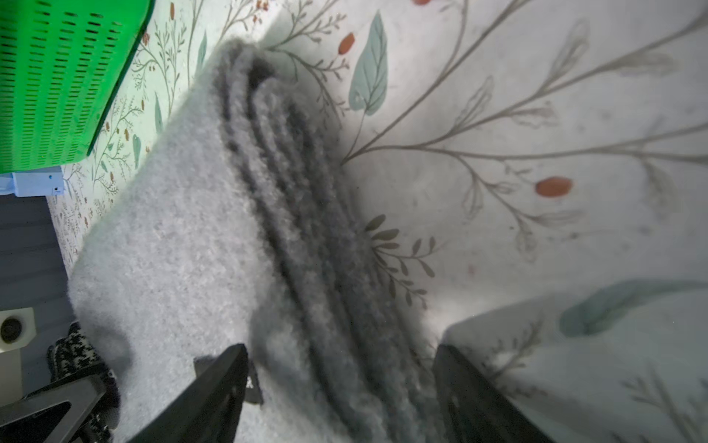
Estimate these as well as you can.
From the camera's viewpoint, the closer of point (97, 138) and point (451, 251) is point (451, 251).
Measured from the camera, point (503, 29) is 7.5 cm away.
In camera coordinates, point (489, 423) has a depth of 6.3 cm.
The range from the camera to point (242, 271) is 9.4 cm.
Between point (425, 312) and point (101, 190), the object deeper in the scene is point (101, 190).
